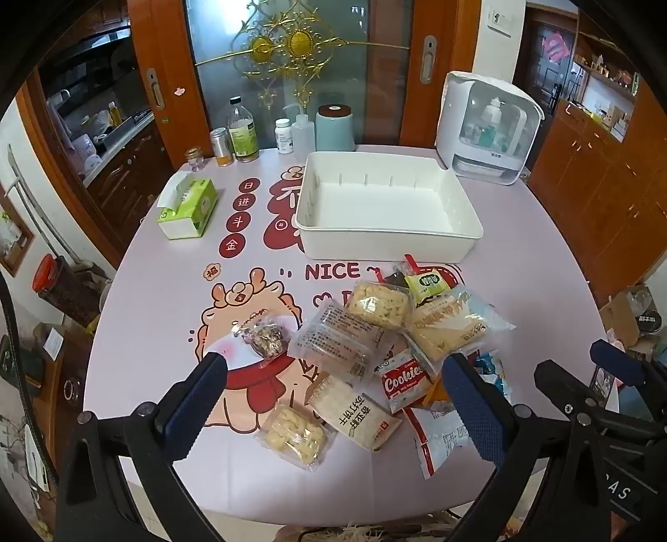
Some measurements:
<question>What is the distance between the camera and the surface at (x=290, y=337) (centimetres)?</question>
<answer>About 37 cm.</answer>
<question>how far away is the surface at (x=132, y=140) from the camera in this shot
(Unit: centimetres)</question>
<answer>About 106 cm.</answer>
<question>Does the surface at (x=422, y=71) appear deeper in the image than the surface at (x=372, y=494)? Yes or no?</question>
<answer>Yes.</answer>
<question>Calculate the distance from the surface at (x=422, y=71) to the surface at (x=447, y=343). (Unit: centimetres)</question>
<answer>About 71 cm.</answer>
